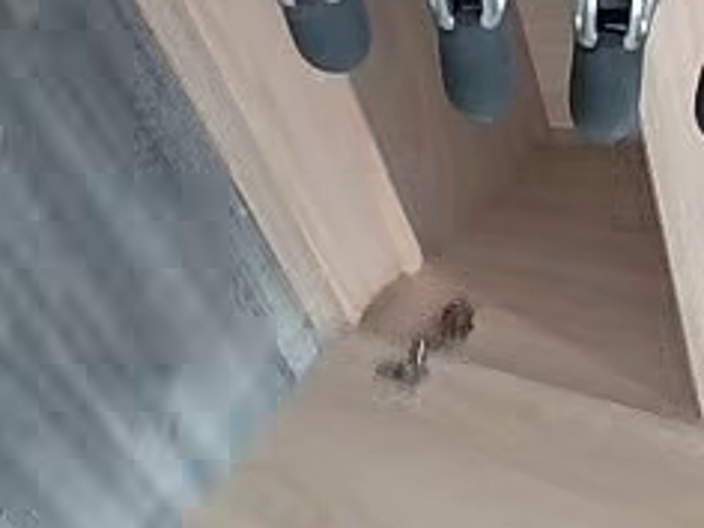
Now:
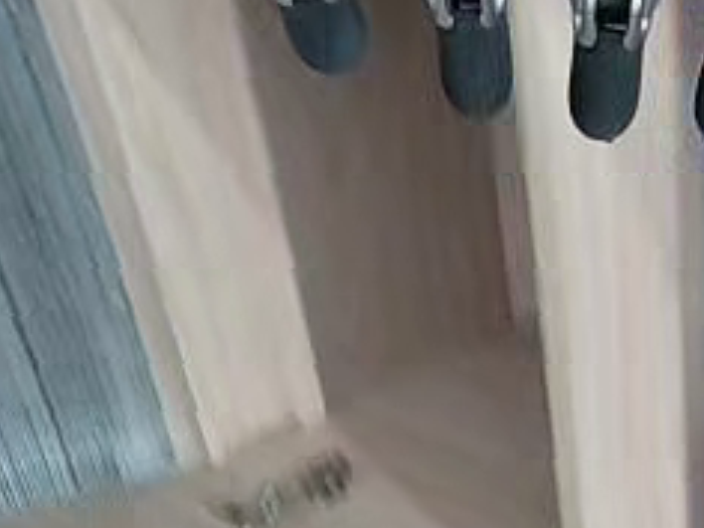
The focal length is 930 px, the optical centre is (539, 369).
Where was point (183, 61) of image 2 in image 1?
out of view
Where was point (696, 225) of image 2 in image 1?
out of view
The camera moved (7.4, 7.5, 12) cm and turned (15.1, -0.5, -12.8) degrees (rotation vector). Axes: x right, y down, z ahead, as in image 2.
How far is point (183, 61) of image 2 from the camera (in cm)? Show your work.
In image 1: out of view, so can't triangulate
Depth: about 61.3 cm
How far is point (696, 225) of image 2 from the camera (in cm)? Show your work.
In image 1: out of view, so can't triangulate
Depth: about 43.3 cm
